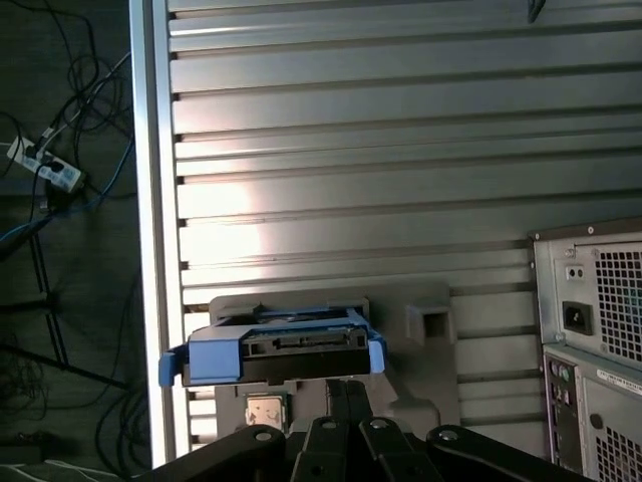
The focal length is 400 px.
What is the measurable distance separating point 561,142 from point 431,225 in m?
0.146

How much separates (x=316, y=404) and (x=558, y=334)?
8.75 inches

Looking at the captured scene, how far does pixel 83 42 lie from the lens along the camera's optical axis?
47.88 inches

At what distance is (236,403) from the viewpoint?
1.151 ft

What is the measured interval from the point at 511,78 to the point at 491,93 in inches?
0.96

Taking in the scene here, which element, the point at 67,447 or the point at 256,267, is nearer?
the point at 256,267

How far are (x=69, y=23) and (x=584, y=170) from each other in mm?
1468

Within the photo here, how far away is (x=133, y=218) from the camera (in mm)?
1205

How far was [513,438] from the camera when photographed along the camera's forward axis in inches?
14.18

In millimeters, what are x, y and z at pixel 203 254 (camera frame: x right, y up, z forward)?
(-109, -8, 368)

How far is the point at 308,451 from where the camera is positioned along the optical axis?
96 millimetres

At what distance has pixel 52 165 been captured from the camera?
1184 millimetres

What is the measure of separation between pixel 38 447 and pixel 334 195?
4.291ft

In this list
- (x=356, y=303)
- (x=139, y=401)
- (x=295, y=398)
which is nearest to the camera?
(x=356, y=303)

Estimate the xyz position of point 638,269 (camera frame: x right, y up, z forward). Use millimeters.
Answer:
(208, -15, 257)

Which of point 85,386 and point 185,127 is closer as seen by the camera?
point 185,127

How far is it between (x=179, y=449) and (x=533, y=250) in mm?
372

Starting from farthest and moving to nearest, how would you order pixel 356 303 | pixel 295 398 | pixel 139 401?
pixel 139 401
pixel 295 398
pixel 356 303

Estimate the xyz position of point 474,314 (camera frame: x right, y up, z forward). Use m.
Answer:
(0.142, -0.063, 0.364)

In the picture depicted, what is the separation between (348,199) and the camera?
369 mm

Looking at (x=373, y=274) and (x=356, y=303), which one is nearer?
(x=356, y=303)

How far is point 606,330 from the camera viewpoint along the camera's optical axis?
0.296 meters

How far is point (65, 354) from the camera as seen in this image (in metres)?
1.092
